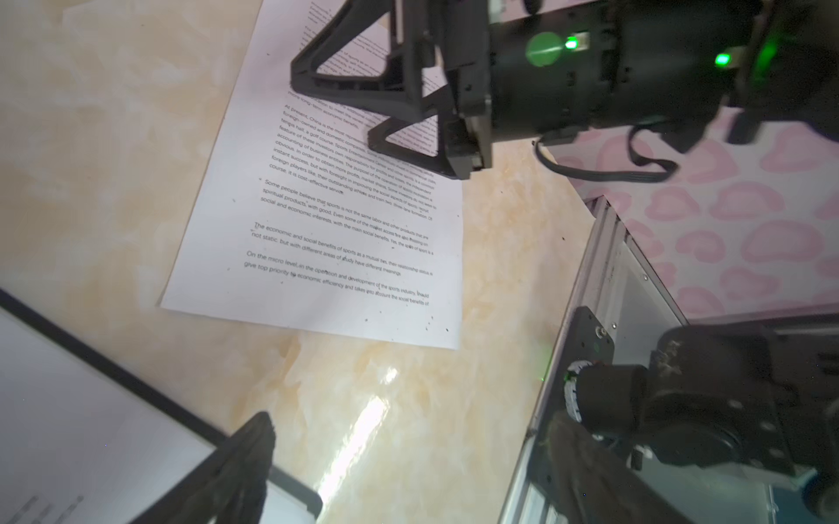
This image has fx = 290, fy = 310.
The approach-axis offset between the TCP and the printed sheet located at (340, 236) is 0.151 m.
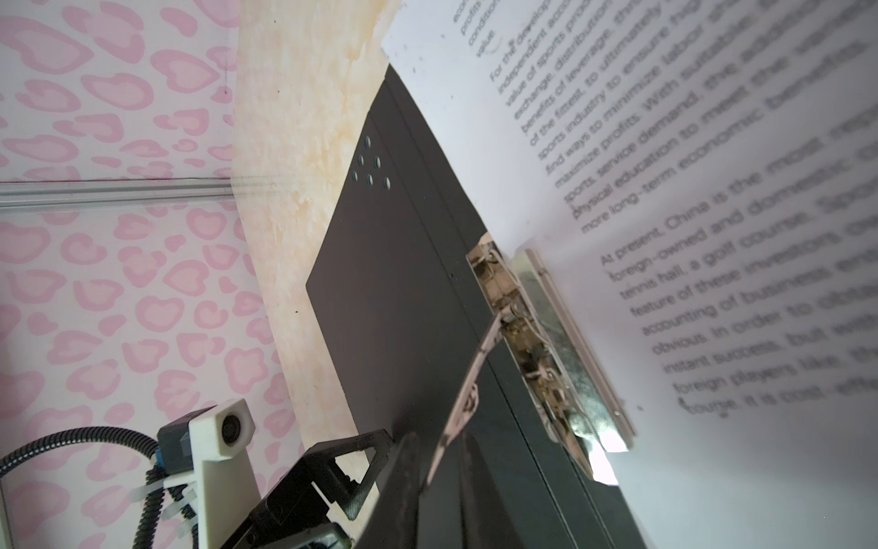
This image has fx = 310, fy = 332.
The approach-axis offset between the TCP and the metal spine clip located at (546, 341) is 0.032 m.
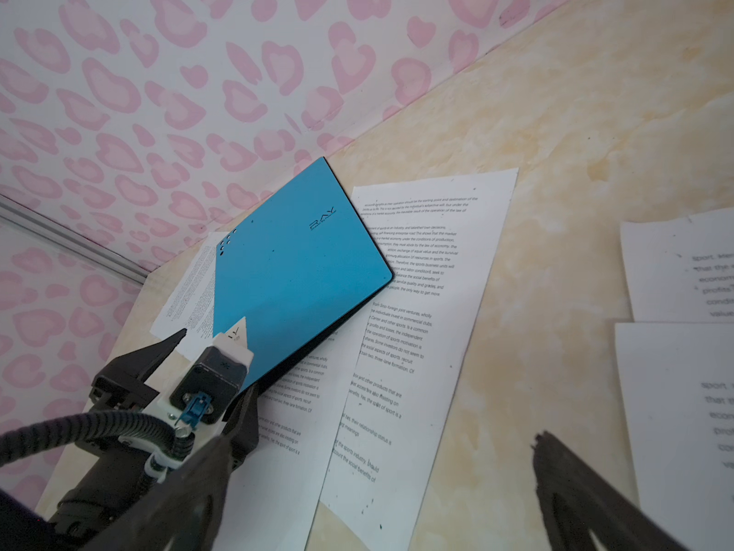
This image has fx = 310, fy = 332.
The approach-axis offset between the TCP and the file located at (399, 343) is 0.146 m.
